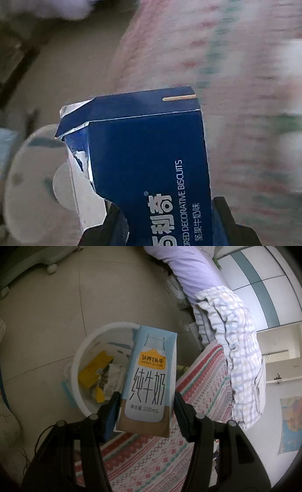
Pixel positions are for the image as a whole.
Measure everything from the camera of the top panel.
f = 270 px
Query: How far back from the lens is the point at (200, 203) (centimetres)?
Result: Around 10.8 centimetres.
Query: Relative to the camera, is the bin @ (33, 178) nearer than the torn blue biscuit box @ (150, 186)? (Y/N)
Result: N
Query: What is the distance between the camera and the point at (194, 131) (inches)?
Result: It's 4.3 inches away.
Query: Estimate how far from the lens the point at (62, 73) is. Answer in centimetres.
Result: Approximately 124.9 centimetres.
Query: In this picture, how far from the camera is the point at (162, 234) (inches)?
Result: 4.3 inches.
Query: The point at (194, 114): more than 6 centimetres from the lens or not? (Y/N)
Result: Y
